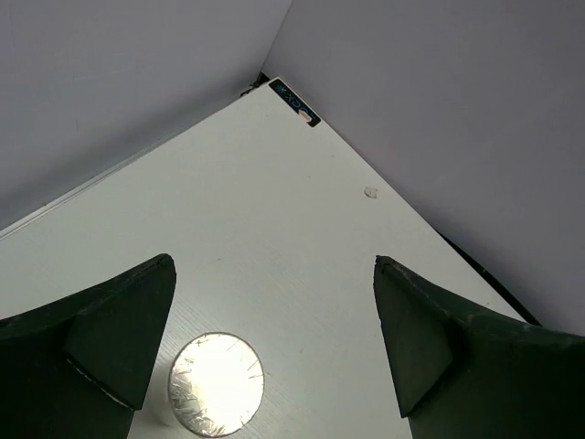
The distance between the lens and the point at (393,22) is 0.508 m.
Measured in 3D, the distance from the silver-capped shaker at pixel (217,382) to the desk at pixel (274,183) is 0.344 m.
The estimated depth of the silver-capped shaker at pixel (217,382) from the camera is 0.246 m.
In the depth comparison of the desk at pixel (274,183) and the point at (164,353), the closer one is the point at (164,353).
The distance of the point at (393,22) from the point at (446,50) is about 0.085 m.
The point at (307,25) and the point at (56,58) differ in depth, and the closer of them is the point at (56,58).
